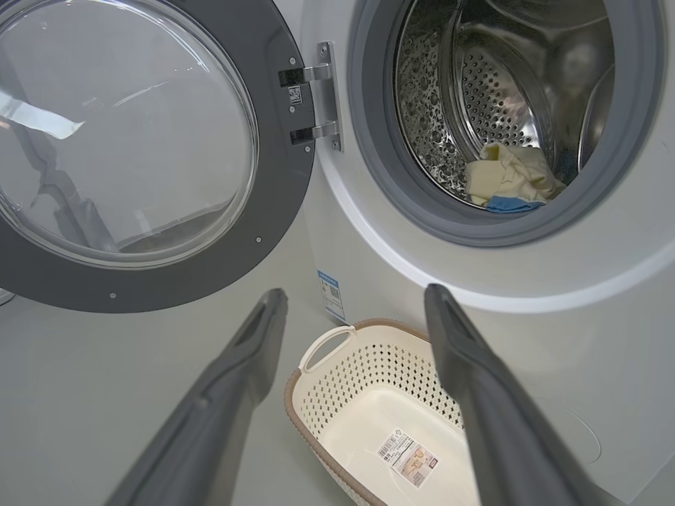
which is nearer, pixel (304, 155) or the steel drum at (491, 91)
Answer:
pixel (304, 155)
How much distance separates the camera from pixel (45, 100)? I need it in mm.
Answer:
roughly 325 millimeters
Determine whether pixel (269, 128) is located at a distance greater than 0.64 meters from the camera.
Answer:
no
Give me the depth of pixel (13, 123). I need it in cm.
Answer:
roughly 32.1 centimeters
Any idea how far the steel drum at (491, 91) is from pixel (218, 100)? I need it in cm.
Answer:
roughly 46.6 centimeters
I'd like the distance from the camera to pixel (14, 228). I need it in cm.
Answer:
roughly 34.9 centimeters
